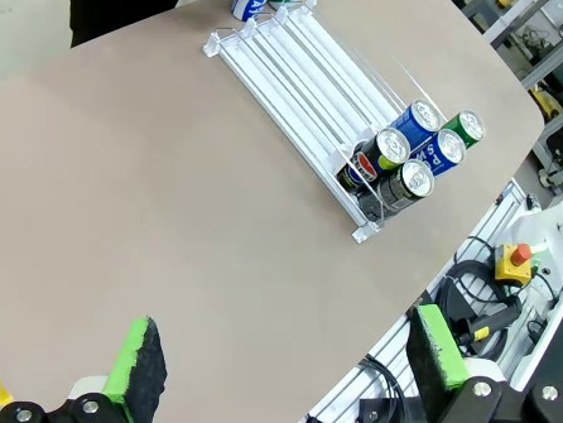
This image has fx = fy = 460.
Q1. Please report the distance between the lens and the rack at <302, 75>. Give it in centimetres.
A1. 72.1cm

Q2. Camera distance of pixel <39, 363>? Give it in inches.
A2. 17.6in

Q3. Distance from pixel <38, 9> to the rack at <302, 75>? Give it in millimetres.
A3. 1455mm

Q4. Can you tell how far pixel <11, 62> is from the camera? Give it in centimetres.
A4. 144.3cm

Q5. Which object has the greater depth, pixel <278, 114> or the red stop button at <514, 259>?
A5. the red stop button at <514, 259>

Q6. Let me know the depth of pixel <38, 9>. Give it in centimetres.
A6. 156.1cm

